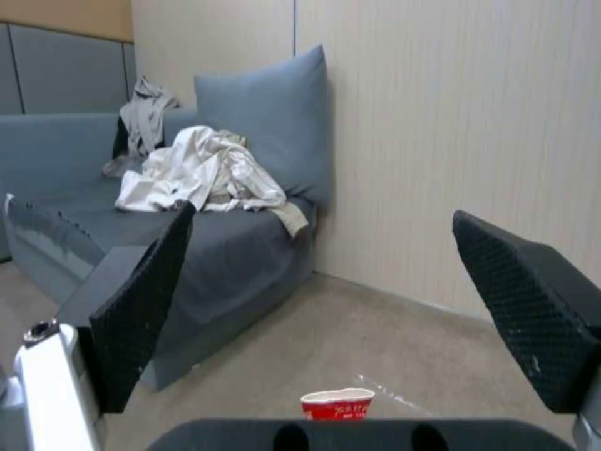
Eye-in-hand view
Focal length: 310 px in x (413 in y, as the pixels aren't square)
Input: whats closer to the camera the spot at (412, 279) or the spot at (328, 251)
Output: the spot at (412, 279)
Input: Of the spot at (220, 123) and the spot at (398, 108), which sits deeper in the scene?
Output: the spot at (220, 123)
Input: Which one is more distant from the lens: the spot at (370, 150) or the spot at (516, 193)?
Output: the spot at (370, 150)
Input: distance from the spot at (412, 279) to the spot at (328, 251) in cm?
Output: 34.8 centimetres
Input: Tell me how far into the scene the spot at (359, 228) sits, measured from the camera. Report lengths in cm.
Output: 119.0 centimetres
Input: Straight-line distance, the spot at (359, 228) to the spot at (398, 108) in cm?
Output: 36.0 centimetres
